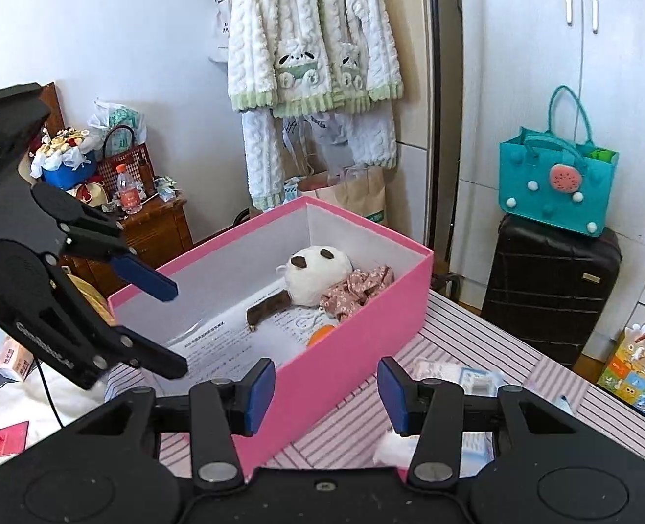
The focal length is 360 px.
Along the viewing axis, the spot at pixel (419, 166) lies beyond the spot at pixel (555, 118) by 522 mm.
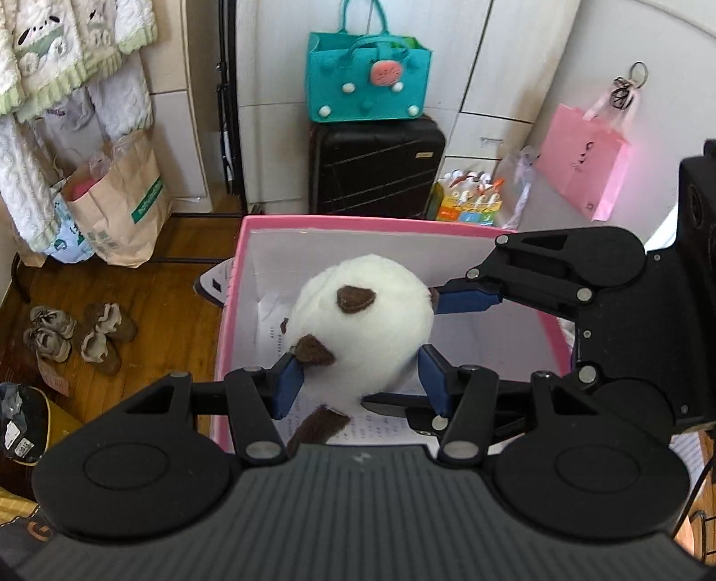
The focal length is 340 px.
Along the viewing axis, the spot at pixel (227, 299) lies beyond the spot at pixel (172, 389) by 85 mm.
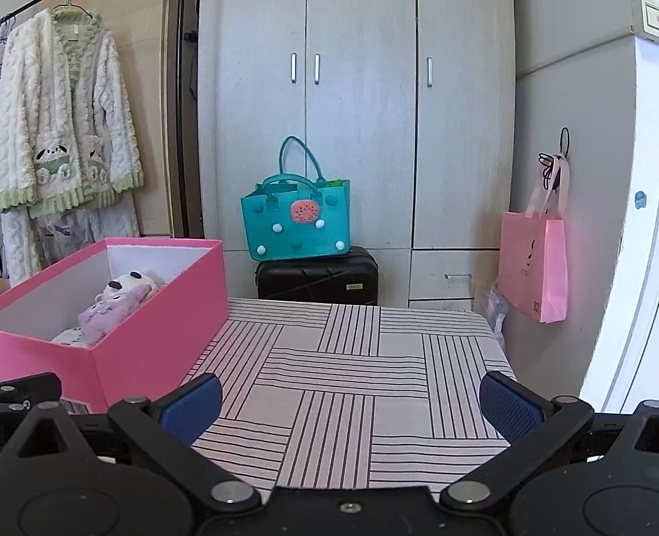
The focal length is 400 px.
Along the viewing axis, the spot at pixel (469, 136) lies beyond the spot at pixel (568, 63) by 385 mm.
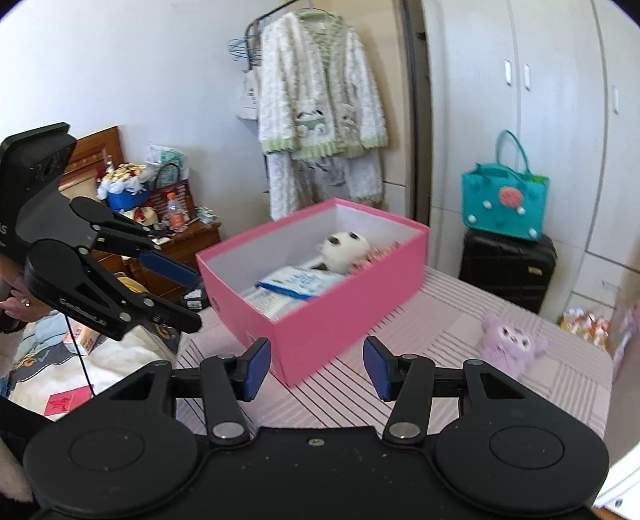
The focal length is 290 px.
Along the viewing axis, the spot at pixel (381, 108) lies beyond the spot at pixel (76, 398) by 643 mm.
